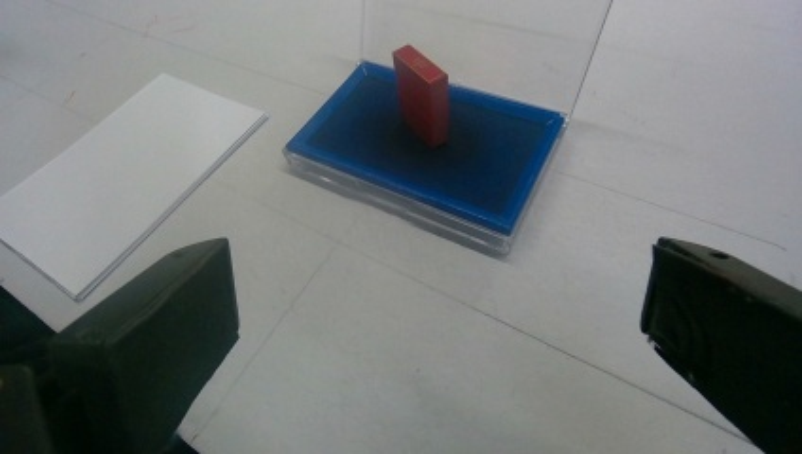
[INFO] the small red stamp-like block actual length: 46 millimetres
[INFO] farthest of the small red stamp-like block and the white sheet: the white sheet
